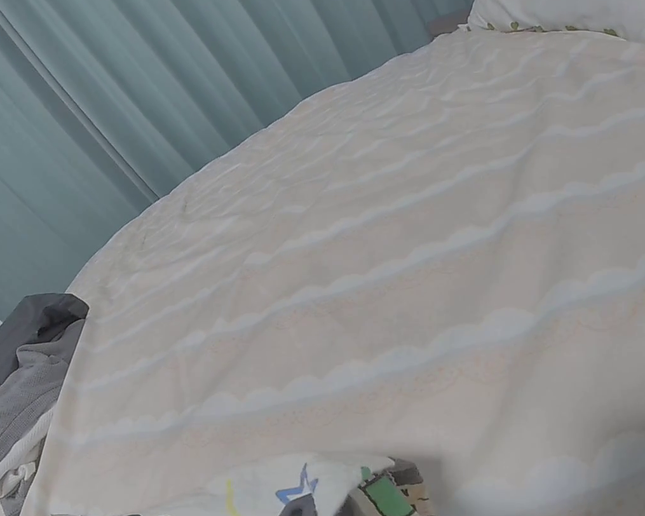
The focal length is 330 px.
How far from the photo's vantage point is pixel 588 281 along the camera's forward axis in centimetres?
13.3

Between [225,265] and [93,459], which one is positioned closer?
[93,459]

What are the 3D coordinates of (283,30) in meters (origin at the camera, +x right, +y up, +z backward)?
(-0.136, 0.849, -1.126)

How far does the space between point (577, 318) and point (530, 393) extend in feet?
0.141

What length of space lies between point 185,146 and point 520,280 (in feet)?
4.681

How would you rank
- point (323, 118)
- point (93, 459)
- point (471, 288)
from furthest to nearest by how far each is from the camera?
point (323, 118) → point (93, 459) → point (471, 288)

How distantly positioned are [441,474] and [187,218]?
2.145 ft

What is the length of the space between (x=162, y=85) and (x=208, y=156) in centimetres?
34.6

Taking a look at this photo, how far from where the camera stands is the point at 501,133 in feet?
0.930

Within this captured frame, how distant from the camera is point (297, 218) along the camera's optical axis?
0.347 metres

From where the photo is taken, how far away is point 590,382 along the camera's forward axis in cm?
10.1

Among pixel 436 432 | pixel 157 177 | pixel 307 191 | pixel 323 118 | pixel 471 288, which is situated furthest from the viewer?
pixel 157 177

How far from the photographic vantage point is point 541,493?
8.1 centimetres

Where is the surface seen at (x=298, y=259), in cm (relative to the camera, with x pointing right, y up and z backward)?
(-2.0, -0.1, -28.0)

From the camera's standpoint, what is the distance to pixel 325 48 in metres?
1.178

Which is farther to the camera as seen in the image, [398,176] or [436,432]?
[398,176]

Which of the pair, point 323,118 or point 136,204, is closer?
point 323,118

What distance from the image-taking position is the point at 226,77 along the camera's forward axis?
3.925 feet

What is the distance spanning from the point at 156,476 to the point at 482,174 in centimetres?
32.2

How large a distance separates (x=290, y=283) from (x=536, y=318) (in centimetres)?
17.6

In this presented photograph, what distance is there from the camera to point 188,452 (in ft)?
0.566

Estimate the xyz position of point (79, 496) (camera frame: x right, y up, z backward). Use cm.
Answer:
(-20.4, -18.6, -18.3)

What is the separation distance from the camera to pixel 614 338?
10.7cm
